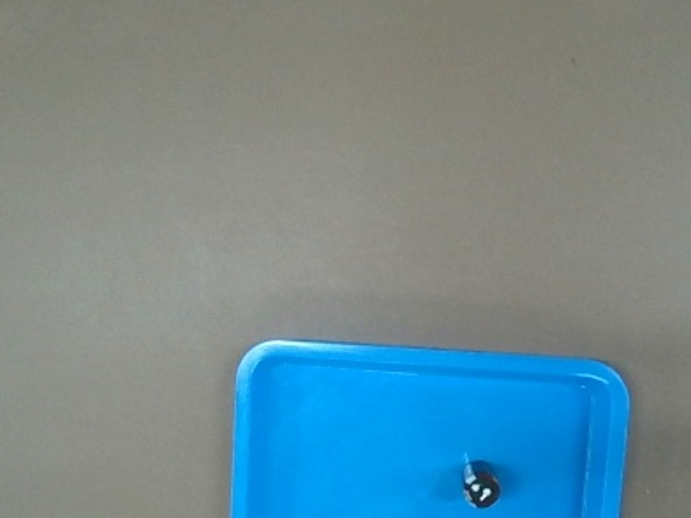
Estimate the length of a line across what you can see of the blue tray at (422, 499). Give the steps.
Actual span ≈ 33.0 cm
Opposite edges: (234, 485), (617, 514)
Apparent span = √((617 - 234)² + (514 - 485)²) = 384 px
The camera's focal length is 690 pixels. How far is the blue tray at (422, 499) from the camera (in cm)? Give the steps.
Distance = focal length · actual span / apparent span = 690 · 33.0 / 384 = 59.3 cm
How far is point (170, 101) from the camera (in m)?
0.61
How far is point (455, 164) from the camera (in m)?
0.59
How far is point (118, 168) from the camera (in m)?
0.61
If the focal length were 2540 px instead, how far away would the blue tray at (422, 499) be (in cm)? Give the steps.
Distance = focal length · actual span / apparent span = 2540 · 33.0 / 384 = 218.3 cm
